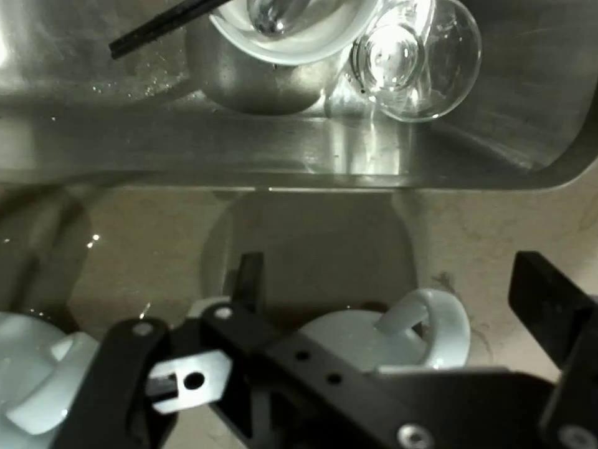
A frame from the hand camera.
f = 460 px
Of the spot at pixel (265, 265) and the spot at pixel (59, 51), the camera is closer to the spot at pixel (265, 265).
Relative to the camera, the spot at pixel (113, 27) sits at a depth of 329 mm.
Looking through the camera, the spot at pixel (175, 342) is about 112 mm away.
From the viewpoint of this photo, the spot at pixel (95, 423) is 81 mm away.
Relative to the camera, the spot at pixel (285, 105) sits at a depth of 352 mm.
